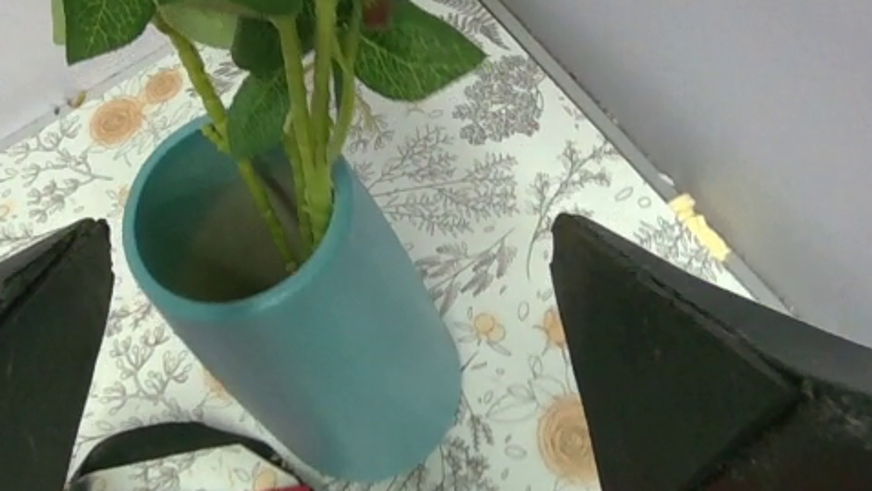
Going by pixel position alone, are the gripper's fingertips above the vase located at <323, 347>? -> Yes.
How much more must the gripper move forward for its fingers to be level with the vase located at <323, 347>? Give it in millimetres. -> The vase located at <323, 347>: 25 millimetres.
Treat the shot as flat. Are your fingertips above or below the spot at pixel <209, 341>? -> The fingertips appear above the spot at pixel <209, 341> in the shot.
